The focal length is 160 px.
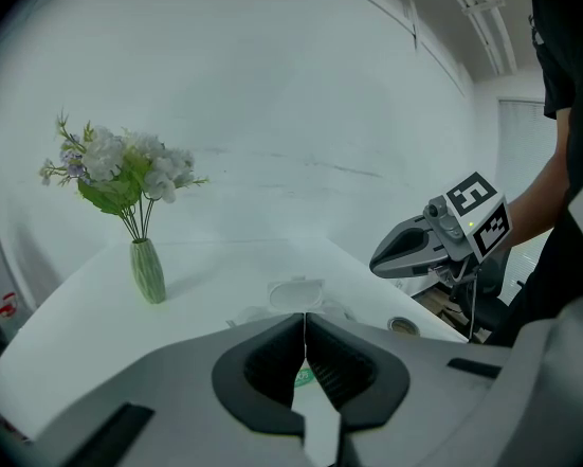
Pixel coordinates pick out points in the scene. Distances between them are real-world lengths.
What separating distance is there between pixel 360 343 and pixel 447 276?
0.225 metres

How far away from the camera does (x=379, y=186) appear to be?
775 millimetres

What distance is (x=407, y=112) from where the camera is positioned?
68.5 cm

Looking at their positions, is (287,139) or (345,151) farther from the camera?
(345,151)

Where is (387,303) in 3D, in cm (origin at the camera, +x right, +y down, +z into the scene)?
(24.2, 17.8, 34.3)

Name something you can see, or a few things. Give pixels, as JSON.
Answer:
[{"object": "pack", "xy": [289, 294]}]

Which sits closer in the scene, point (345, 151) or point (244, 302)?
point (244, 302)

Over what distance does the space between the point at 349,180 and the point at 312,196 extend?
0.208 meters

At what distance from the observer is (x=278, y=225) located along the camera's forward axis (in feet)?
2.164

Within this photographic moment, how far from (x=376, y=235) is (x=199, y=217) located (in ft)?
2.979

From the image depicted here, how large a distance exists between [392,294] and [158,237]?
0.810 metres

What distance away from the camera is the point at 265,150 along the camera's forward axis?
1.808 ft

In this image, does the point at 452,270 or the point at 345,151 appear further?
the point at 345,151

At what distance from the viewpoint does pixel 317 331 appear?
0.288 feet

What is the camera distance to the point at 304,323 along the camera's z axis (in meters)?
0.099

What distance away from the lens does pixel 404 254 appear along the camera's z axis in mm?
185

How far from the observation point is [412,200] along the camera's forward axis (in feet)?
2.980

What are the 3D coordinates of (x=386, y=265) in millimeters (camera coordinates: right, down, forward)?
(130, 44, 195)
